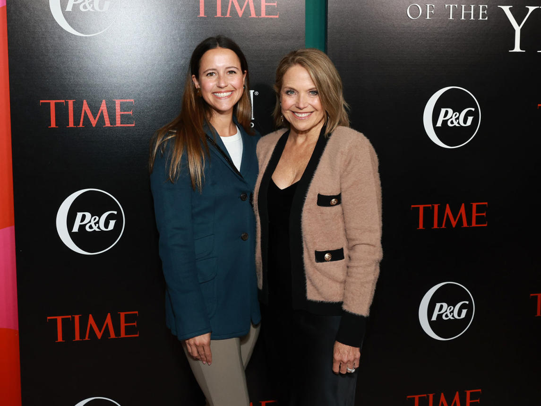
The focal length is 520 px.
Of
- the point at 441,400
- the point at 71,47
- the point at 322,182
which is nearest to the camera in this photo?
the point at 322,182

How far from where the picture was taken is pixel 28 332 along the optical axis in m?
2.14

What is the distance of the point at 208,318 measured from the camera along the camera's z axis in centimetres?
173

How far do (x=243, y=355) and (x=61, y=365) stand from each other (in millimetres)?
818

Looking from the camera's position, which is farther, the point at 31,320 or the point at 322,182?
the point at 31,320

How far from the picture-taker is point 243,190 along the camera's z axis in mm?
1775

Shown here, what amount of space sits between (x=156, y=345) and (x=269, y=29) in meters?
1.42

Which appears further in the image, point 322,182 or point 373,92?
point 373,92

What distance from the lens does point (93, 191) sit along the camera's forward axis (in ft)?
7.01

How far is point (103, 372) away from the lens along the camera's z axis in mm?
2226

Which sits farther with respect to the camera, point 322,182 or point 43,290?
point 43,290

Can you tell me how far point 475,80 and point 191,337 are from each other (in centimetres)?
163

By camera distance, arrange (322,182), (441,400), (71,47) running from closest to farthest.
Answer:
1. (322,182)
2. (71,47)
3. (441,400)

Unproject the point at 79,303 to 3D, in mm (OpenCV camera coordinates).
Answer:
(-797, 419, 2174)

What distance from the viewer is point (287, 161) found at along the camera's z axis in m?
1.76

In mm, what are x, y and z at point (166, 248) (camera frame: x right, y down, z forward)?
(-333, 146, 1669)

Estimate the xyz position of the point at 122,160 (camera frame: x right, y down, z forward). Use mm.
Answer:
(-610, -173, 2146)

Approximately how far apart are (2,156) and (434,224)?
1853 millimetres

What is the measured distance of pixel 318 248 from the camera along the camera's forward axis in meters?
1.63

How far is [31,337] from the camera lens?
215cm

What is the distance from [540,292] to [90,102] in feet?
7.16

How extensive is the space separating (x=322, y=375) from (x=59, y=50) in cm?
156

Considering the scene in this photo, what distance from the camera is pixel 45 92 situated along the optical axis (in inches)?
80.8
